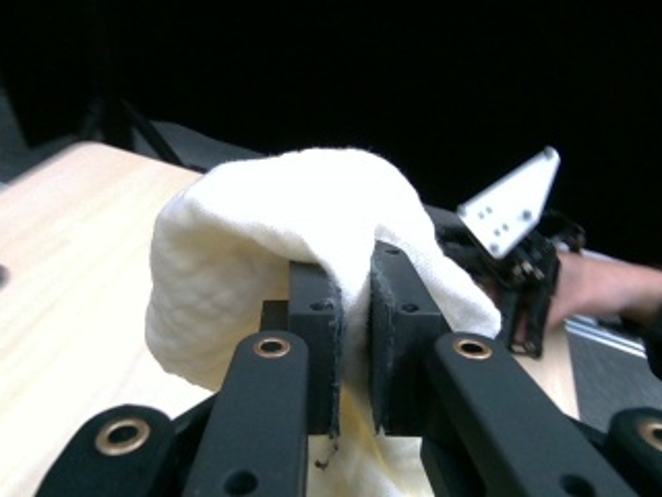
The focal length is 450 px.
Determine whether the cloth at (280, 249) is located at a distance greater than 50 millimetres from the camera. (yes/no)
yes
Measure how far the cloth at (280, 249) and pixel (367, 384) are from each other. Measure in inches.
1.4
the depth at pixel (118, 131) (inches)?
58.0
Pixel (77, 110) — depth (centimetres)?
143.9
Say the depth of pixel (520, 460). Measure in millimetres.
51
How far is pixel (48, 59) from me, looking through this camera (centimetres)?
130.4
